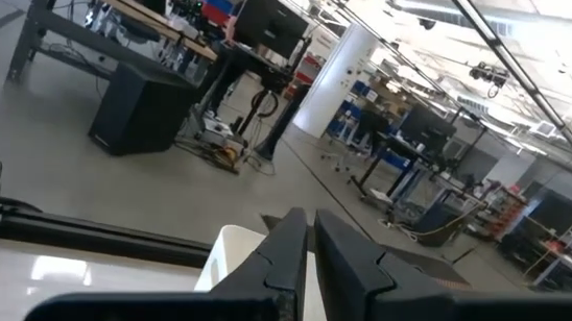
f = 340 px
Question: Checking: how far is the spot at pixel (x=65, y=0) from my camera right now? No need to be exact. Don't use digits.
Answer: Two hundred eighty-nine centimetres

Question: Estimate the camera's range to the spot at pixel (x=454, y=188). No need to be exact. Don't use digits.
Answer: Four hundred eighty-four centimetres

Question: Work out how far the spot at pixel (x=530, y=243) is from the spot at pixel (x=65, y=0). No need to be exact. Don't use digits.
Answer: Six hundred thirty-nine centimetres

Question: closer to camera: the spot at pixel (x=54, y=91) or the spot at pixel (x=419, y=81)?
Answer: The spot at pixel (x=54, y=91)

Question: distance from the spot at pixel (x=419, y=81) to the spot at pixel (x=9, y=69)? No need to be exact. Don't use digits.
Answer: Five hundred thirty-eight centimetres

